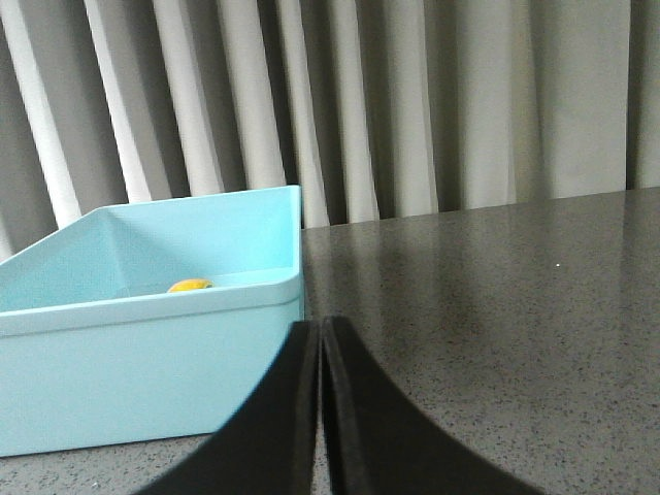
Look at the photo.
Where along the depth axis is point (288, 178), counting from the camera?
Roughly 78.7 centimeters.
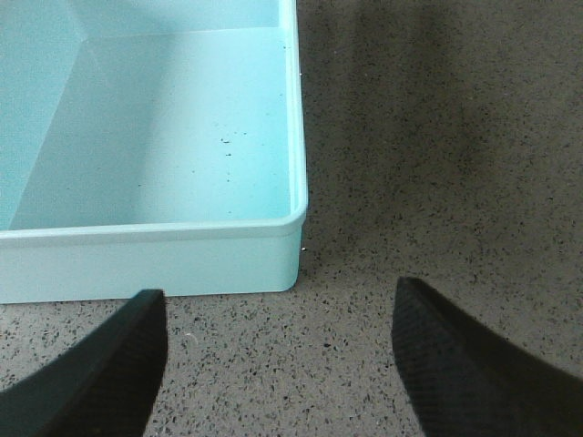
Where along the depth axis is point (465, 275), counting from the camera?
Roughly 30.3 centimeters.
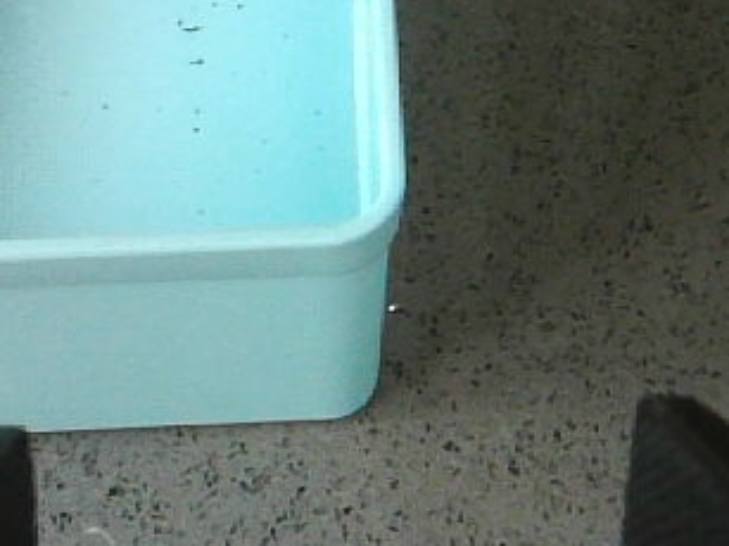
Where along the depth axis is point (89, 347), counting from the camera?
Roughly 25.4 centimeters.
